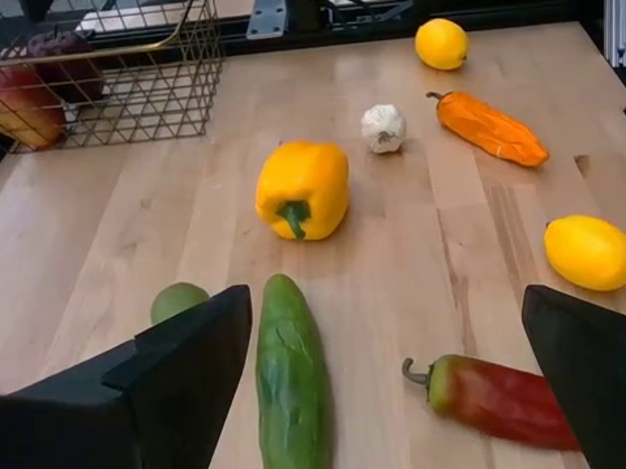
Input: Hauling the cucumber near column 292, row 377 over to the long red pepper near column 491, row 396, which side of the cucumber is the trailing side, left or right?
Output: Left.
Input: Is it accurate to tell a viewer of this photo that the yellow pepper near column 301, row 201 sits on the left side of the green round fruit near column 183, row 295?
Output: No.
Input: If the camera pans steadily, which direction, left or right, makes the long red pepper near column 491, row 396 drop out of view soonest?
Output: Left.
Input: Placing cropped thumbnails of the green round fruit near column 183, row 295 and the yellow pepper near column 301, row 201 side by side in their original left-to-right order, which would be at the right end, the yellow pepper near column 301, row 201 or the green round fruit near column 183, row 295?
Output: The yellow pepper.
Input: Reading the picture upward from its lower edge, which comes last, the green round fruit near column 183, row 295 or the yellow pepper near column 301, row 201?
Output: The yellow pepper.
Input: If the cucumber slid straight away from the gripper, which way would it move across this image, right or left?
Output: Left.
